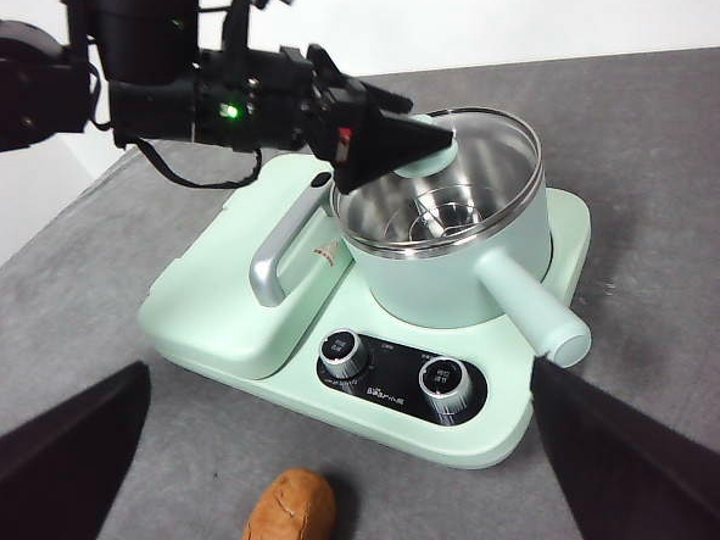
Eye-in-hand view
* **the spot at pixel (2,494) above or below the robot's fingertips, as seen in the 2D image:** Below.
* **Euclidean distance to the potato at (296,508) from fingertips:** 284 mm.
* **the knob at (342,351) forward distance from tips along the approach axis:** 249 mm.
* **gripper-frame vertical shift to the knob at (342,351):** 150 mm down.
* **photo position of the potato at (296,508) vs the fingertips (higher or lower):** Lower.
